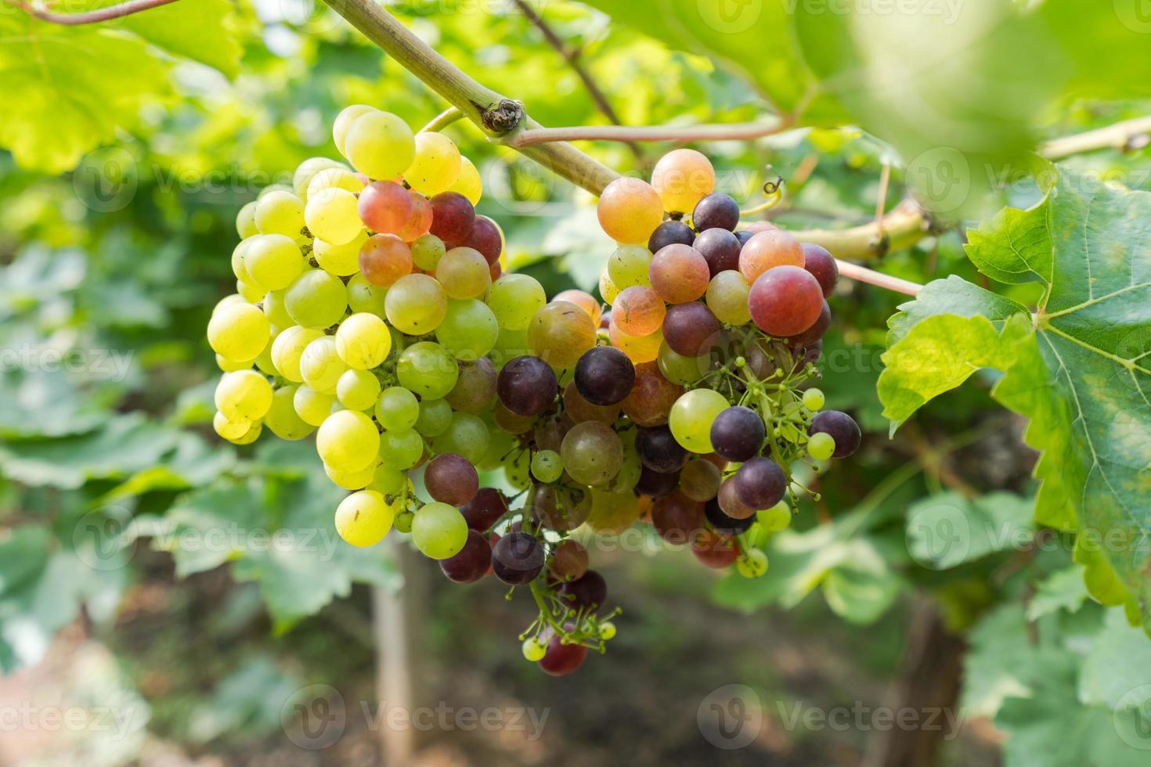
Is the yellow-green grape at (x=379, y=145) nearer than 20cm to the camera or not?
no
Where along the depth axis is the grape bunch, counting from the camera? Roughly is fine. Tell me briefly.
It's roughly 28cm from the lens.
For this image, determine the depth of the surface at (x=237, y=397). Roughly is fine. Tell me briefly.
Approximately 29cm.
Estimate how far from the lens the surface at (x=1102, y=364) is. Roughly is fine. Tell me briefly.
Its depth is about 30cm.
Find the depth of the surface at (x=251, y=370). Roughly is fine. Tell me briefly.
About 31cm.
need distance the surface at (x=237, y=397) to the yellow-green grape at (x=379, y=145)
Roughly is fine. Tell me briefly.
Roughly 10cm in a straight line.
